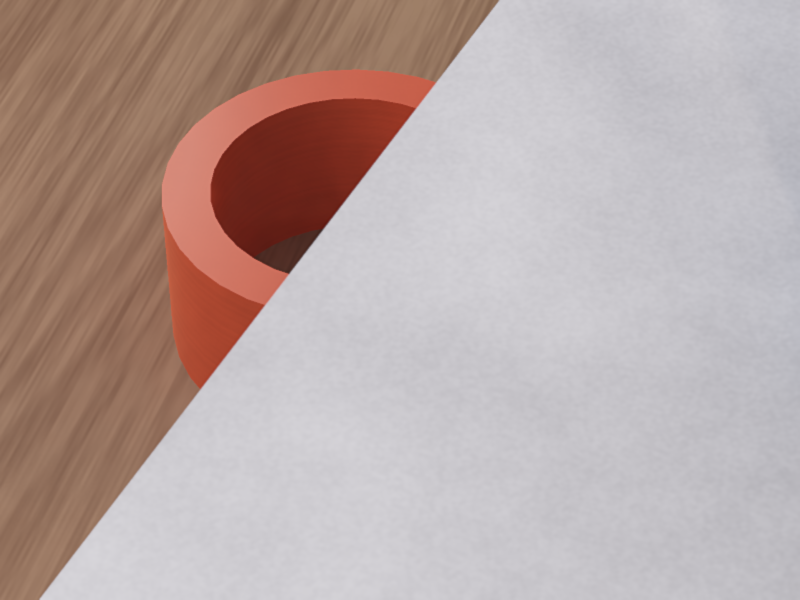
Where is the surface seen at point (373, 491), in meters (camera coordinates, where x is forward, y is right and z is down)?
(0.268, -0.003, 0.021)

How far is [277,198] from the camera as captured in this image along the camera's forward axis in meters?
0.687

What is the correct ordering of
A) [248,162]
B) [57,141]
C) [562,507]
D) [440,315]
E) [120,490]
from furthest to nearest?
[57,141] → [248,162] → [120,490] → [440,315] → [562,507]

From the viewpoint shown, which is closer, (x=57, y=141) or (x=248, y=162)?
(x=248, y=162)

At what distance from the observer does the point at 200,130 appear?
661 mm

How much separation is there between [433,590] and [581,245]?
0.058 meters

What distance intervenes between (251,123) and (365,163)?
0.134 ft

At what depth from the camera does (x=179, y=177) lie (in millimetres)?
646

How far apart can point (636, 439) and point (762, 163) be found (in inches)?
2.07

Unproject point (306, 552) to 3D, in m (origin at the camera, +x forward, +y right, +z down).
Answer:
(0.261, -0.010, 0.028)

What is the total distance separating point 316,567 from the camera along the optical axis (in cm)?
26.0

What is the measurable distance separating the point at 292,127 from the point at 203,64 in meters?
0.096

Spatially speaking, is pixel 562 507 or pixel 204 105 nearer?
pixel 562 507

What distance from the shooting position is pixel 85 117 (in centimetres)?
74.0

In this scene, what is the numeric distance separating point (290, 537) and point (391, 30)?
523 mm

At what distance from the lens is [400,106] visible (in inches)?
26.38

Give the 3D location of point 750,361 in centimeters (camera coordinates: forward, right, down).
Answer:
(28.3, 4.1, 0.7)

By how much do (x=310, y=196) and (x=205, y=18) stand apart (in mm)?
111

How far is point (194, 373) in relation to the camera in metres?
0.654

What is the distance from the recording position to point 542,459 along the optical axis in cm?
27.1

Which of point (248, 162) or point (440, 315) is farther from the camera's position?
point (248, 162)

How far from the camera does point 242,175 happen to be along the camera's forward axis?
0.669 meters

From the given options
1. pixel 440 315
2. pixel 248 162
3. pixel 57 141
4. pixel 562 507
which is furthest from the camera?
pixel 57 141
